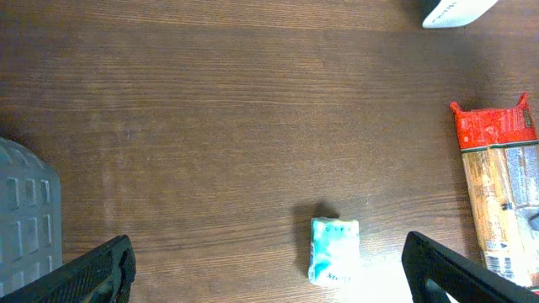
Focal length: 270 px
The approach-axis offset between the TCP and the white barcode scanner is fourteen inches.
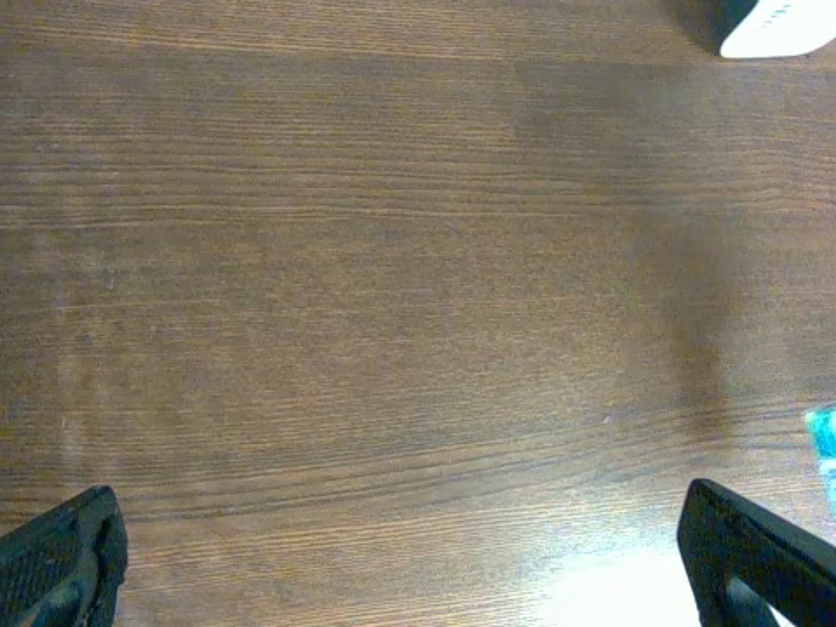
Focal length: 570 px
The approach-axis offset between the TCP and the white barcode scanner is fourteen inches.
